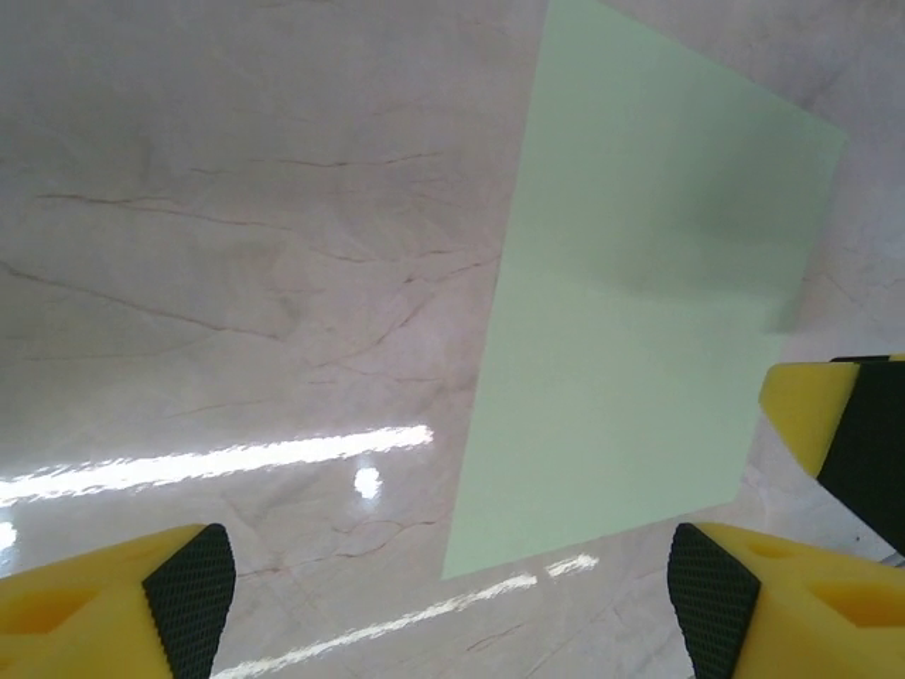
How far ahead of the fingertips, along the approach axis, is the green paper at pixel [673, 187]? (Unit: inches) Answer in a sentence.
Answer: Along the tool axis, the green paper at pixel [673, 187] sits beyond the tool tip by 5.4 in.
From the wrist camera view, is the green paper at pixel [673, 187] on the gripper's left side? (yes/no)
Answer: No
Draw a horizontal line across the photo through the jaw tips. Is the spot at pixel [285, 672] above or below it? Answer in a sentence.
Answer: The spot at pixel [285, 672] appears below the jaw tips in the photo.
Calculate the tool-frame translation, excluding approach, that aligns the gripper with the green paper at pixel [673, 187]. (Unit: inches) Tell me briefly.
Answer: Move the gripper 3.3 in right and 1.4 in up.
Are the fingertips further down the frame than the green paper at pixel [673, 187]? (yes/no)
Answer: Yes.
